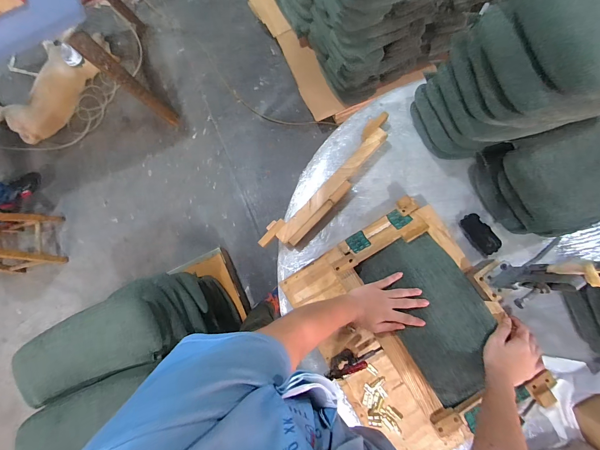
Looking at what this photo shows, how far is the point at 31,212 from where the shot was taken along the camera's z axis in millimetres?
1652

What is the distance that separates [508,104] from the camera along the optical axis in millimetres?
449

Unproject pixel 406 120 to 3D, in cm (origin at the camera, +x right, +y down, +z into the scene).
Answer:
(30.2, -29.7, 76.9)

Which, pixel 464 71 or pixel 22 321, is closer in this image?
pixel 464 71

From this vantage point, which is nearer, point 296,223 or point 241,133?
point 296,223

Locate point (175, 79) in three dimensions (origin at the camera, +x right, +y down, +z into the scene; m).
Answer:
(-0.806, -0.945, 1.758)

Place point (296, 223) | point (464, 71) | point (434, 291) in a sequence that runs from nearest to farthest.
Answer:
1. point (464, 71)
2. point (434, 291)
3. point (296, 223)

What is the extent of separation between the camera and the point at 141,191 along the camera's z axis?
5.320 feet

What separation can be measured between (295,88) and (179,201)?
3.189 ft

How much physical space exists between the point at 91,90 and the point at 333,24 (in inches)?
61.64

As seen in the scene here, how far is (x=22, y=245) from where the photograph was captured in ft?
5.316

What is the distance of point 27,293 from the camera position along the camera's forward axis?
5.063 feet

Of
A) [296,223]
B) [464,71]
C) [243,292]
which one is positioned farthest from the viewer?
[243,292]

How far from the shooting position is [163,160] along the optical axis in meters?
1.646

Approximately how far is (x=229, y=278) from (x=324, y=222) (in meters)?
0.807

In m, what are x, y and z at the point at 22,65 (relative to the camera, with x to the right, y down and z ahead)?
(-1.886, -1.083, 1.840)

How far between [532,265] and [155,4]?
8.038 feet

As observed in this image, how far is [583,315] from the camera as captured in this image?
0.621 metres

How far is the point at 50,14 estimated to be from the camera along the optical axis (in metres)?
1.138

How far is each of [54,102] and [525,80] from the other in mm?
2333

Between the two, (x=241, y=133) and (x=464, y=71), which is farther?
(x=241, y=133)

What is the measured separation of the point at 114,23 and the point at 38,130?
85.0 centimetres

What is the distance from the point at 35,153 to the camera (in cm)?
167.1
